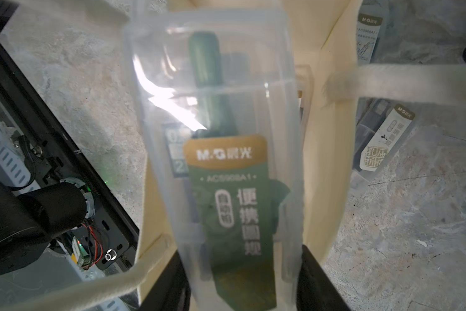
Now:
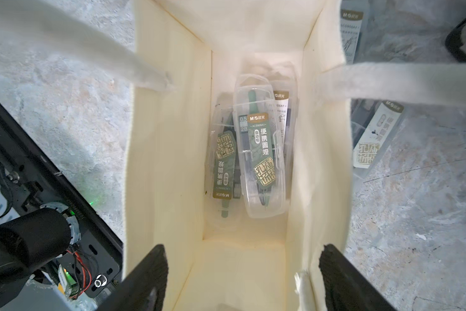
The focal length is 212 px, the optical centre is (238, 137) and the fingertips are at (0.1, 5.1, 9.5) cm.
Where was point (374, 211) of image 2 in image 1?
[377, 214]
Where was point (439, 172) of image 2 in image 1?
[445, 181]
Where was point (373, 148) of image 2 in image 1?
[381, 152]
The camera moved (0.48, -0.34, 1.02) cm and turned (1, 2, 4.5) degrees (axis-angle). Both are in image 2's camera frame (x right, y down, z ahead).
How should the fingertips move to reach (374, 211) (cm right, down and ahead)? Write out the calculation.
Same point in image 1: (377, 214)
Lens distortion: small
Without the rotation = (377, 214) rotated by (-1, -2, -4.5) degrees = (373, 206)
Disparity in y = 206 - 211 = -5 px, too small to triangulate
Estimated depth ≈ 24.2 cm
Right of the camera ≈ 15.5 cm
Down from the camera ≈ 7.9 cm
From the fingertips = (right, down, depth) - fingertips = (15.5, 7.9, 24.2) - (0.1, 5.1, 9.5) = (15.4, 2.8, 14.7) cm
Between the fingers? no
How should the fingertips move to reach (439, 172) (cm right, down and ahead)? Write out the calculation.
Same point in image 1: (445, 181)
Lens distortion: small
Without the rotation = (445, 181) rotated by (-1, -2, -4.5) degrees = (434, 168)
Disparity in x = 434 - 439 = -5 px, too small to triangulate
Estimated depth ≈ 23.0 cm
Right of the camera ≈ 21.8 cm
Down from the camera ≈ 3.6 cm
From the fingertips = (right, down, depth) - fingertips = (21.8, 3.6, 23.0) - (0.1, 5.1, 9.5) = (21.7, -1.5, 13.5) cm
Between the fingers? no
